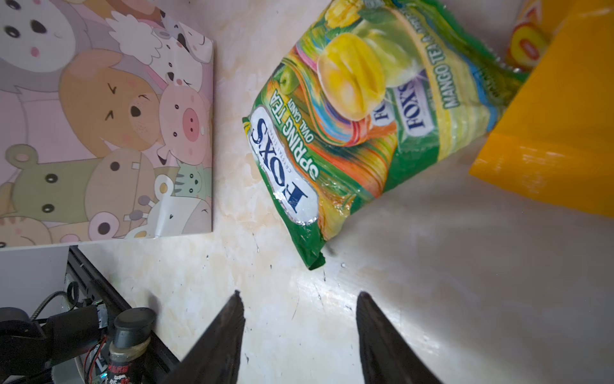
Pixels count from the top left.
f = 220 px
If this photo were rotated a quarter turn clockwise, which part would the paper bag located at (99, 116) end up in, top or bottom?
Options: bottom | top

top

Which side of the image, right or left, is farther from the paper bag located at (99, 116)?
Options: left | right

right

